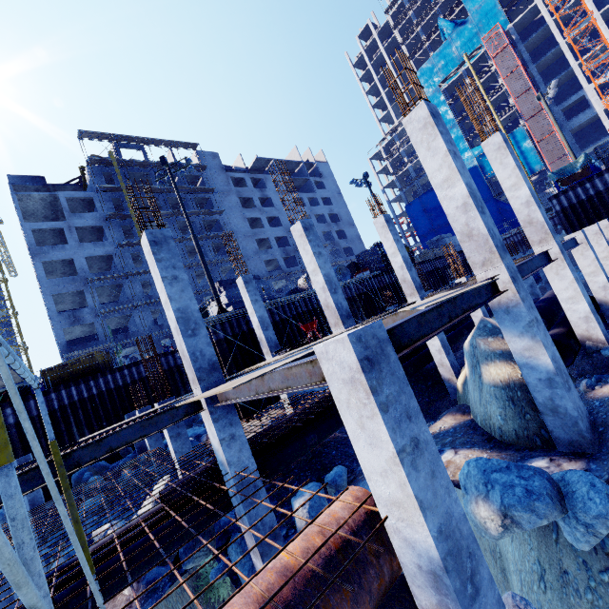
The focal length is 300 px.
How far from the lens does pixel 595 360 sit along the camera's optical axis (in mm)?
9039

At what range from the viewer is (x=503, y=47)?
48781 millimetres

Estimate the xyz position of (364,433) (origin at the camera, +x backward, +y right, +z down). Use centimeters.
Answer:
(-326, 65, 138)

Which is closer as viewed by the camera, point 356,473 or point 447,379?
point 356,473

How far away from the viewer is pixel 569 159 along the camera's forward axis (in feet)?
151

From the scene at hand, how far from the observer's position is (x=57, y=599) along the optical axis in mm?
6160

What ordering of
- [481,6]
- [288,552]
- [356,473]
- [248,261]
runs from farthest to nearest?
[481,6]
[248,261]
[356,473]
[288,552]

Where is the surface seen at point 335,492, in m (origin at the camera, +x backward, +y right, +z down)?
(-9.23, 0.94, 5.70)

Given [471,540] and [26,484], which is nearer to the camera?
[471,540]

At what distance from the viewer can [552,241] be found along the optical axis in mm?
9539

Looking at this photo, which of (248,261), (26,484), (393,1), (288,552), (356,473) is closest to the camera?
(288,552)

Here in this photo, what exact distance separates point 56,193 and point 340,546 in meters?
47.6

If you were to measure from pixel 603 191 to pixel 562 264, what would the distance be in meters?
18.8

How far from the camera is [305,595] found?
140 inches

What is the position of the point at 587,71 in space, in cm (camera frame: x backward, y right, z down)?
(-3734, 3472, -2853)

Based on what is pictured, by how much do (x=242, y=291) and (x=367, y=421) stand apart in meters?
12.1

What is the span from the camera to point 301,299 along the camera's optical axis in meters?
21.8

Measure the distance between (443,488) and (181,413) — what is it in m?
5.56

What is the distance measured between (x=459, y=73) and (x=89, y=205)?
6666cm

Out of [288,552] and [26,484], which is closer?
[288,552]

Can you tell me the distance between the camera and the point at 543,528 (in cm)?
473

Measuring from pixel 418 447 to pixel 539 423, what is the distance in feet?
19.8

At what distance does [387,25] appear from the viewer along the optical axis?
227ft
